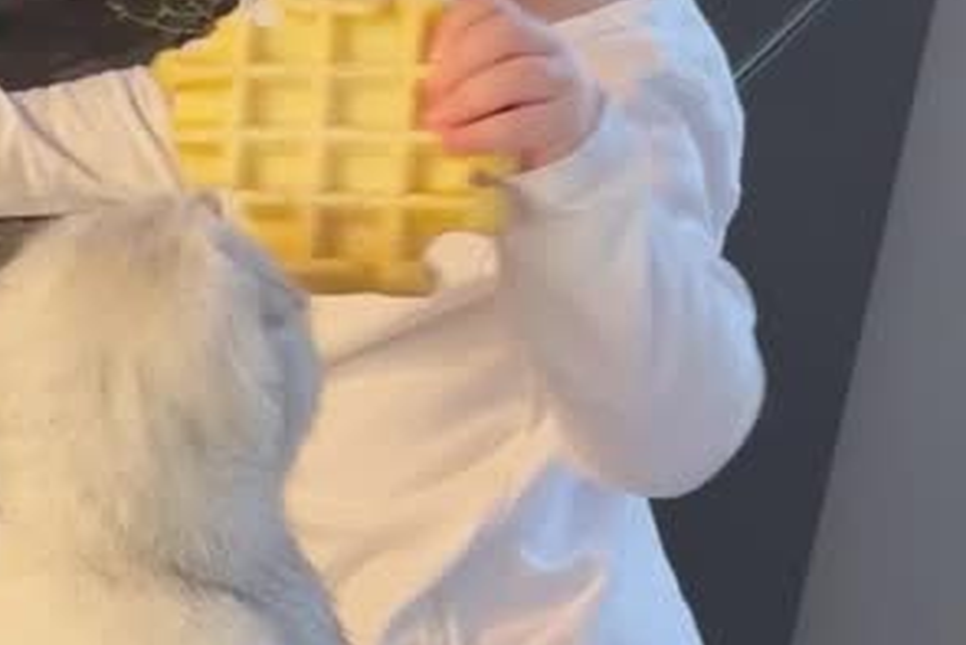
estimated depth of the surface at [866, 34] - 2.5m
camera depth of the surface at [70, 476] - 1.5m
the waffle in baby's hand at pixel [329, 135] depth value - 1.7m
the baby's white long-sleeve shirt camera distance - 1.9m
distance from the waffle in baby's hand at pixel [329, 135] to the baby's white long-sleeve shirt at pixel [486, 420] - 0.2m
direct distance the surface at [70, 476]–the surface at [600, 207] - 0.3m
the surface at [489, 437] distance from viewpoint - 1.9m
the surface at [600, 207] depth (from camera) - 1.7m
